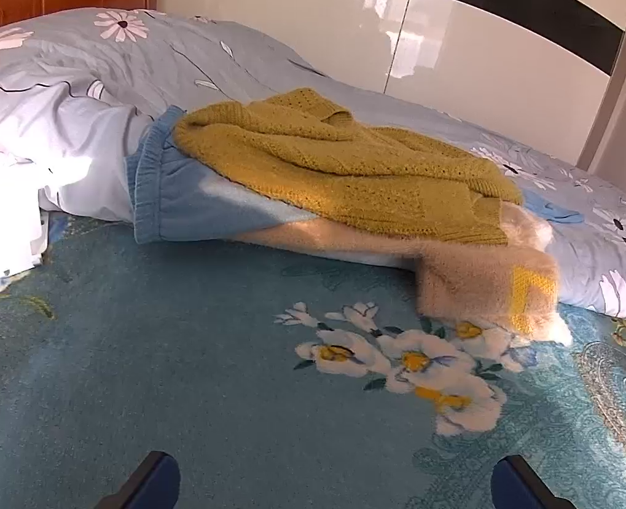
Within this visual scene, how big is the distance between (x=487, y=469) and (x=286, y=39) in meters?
1.647

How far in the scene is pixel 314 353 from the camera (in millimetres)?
278

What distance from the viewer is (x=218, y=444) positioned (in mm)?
199

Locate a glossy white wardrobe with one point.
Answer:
[449, 22]

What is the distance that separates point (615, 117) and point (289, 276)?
3637mm

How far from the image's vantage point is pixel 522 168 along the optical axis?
0.861 metres

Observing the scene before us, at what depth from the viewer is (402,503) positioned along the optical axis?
0.589 feet

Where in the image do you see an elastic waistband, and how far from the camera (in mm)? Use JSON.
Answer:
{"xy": [147, 185], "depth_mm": 328}

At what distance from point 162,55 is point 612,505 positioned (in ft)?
3.092

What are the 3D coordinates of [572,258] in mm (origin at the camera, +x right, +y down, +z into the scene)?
(328, -13, 402)

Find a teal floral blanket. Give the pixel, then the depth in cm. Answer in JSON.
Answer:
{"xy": [215, 378], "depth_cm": 24.2}

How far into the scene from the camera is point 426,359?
28.7 cm

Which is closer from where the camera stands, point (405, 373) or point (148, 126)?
point (405, 373)

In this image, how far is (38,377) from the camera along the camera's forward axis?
0.690 feet

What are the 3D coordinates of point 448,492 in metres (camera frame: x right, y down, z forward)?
(0.084, 0.142, 0.187)

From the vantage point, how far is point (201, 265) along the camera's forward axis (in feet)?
1.134

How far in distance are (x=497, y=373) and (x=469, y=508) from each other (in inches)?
5.20

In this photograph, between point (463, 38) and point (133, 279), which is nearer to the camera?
point (133, 279)

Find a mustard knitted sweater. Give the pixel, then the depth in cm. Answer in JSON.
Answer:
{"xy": [351, 163], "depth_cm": 39.7}

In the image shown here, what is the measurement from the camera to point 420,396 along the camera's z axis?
0.253 metres

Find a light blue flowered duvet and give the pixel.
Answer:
(37,96)

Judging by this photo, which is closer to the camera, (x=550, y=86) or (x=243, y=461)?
(x=243, y=461)
